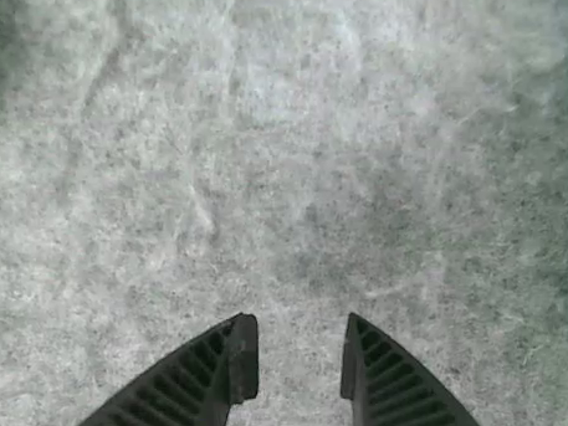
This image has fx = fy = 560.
Q1. what is distance of the spot at (77, 41) to the camera
A1. 13.7 cm

Q2. How distant is the spot at (446, 324) from the spot at (424, 329)?
A2. 0.6 cm

Q3. How far is the spot at (77, 41) located from the spot at (518, 236)?
A3. 12.2 cm

Q4. Depth of the spot at (446, 324) from the viewer?
A4. 15.4 cm

Q5. From this vantage point, how far off is the spot at (518, 236)?
A5. 15.0 cm

Q6. Find the depth of the spot at (218, 319).
A6. 15.1 cm

Q7. From this vantage point, how far off is the spot at (331, 357)?
A7. 15.4 cm

